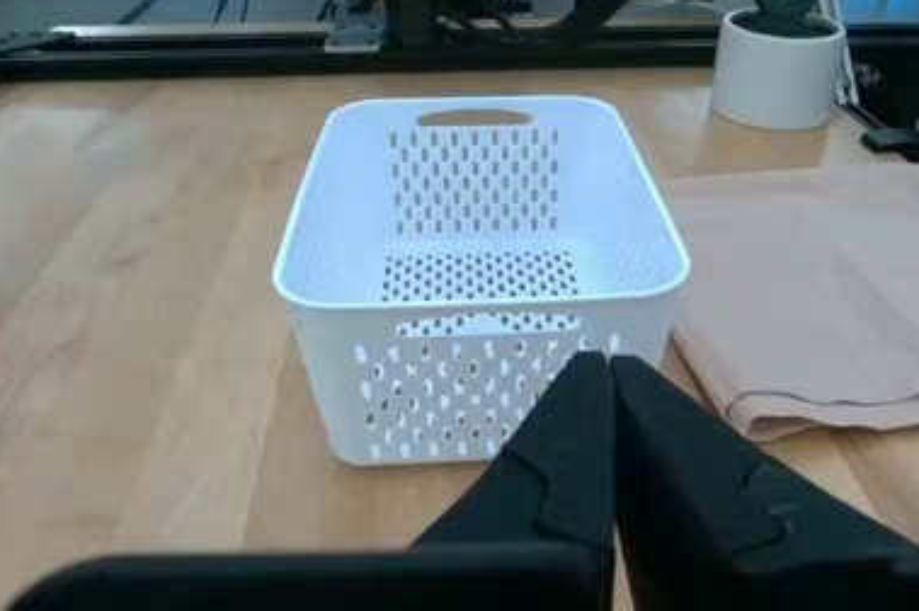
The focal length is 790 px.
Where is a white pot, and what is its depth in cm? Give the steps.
Pixel: (777, 71)
Opposite edges: (715, 61), (835, 78)
Apparent span = sqrt((835 - 715)**2 + (78 - 61)**2) = 121 px
Physical span ~ 9.1 cm
Depth = focal length * physical span / apparent span = 790 * 9.1 / 121 = 59.4 cm
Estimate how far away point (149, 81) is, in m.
0.664
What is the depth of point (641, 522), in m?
0.084
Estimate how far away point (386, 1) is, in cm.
69.8
